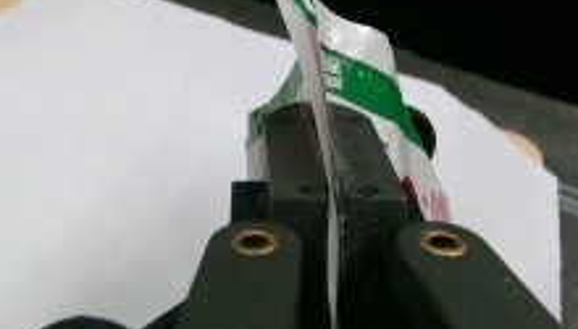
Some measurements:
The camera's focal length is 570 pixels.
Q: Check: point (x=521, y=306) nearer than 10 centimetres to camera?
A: Yes
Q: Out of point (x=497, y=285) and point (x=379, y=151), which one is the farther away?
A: Point (x=379, y=151)
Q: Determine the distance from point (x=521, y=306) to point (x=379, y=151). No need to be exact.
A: 4 centimetres
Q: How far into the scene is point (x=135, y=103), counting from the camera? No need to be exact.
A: 45 centimetres
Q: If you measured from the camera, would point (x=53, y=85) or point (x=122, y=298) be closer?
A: Point (x=122, y=298)
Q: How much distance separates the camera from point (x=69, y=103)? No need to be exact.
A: 44 centimetres
